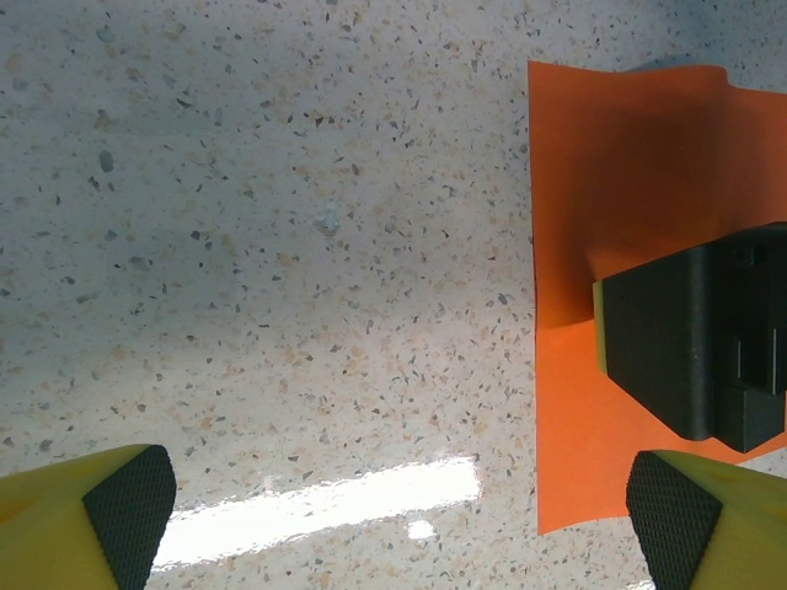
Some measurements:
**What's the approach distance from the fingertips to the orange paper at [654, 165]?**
around 5.9 inches

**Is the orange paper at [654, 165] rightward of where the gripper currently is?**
yes

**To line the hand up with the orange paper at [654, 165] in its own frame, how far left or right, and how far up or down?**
right by 4.4 inches; up by 1.1 inches

